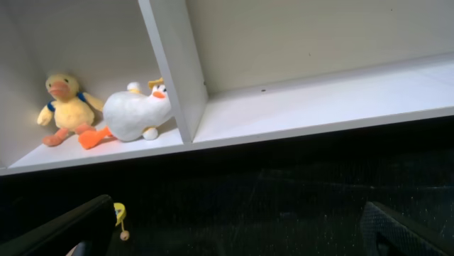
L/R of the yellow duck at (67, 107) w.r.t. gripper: left
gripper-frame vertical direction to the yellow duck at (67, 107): down
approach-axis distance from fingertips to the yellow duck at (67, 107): 321 millimeters
